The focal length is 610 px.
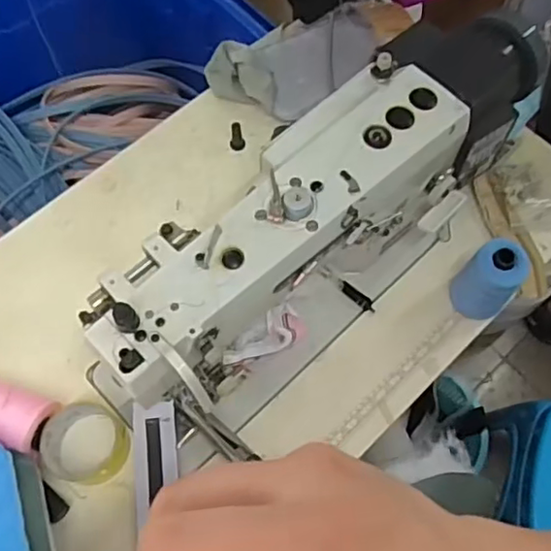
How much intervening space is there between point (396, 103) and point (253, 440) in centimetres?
40.4

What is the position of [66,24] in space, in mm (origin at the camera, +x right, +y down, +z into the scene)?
(-441, -529, 1304)

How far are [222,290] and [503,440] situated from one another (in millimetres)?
739

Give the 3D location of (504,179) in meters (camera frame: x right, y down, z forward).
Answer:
(0.306, -0.128, 0.810)

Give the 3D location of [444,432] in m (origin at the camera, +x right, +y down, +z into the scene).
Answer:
(0.339, 0.313, 1.208)

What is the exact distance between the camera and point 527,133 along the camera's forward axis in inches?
33.70

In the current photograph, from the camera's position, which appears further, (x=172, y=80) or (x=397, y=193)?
(x=172, y=80)

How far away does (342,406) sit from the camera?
72.1 centimetres

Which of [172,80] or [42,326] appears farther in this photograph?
[172,80]

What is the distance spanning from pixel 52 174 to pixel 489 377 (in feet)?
3.475

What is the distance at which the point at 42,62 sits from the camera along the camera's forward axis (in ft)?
4.283

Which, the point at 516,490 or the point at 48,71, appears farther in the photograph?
the point at 48,71

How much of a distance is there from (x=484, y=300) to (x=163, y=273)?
377 millimetres

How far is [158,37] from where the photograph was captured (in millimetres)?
1392

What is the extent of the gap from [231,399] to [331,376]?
0.403ft

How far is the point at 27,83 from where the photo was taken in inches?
51.18

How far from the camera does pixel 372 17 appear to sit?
0.898 metres

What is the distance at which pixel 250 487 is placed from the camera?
19.3 cm

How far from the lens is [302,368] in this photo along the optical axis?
0.740 metres

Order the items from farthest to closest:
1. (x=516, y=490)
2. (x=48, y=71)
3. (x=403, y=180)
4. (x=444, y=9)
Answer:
(x=48, y=71) → (x=444, y=9) → (x=516, y=490) → (x=403, y=180)

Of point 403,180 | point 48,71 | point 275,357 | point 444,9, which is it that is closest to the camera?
point 403,180

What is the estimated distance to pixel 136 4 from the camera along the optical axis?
4.427 feet

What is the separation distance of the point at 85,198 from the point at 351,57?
1.392 ft
